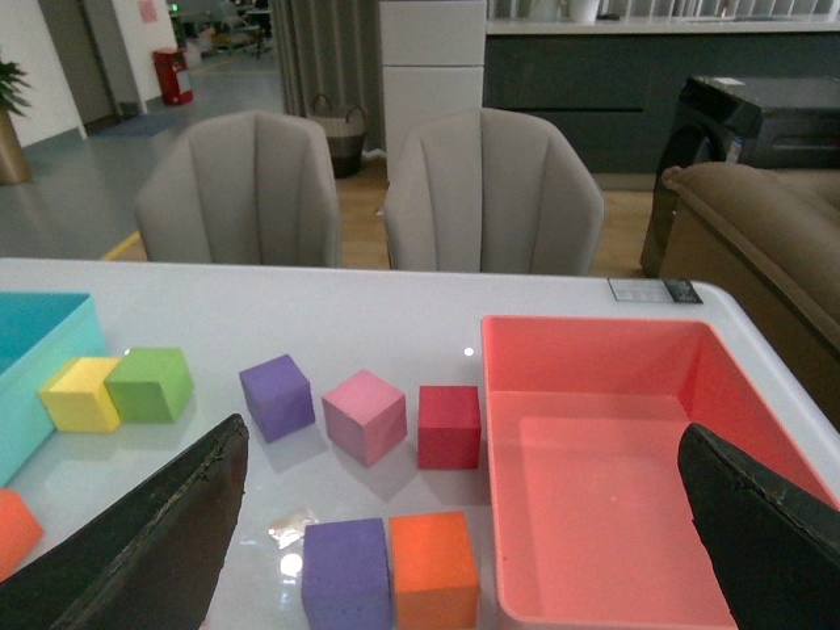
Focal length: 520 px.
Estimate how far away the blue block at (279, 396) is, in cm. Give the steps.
Real span ≈ 8.2 cm
Edge pixels: (266, 363), (293, 431)
Span in pixels = √((293 - 266)² + (431 - 363)²) = 73 px
Distance from the camera = focal length × real span / span in pixels = 520 × 8.2 / 73 = 58.4 cm
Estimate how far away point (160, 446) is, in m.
0.564
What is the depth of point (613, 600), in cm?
41.5
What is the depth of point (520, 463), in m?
0.538
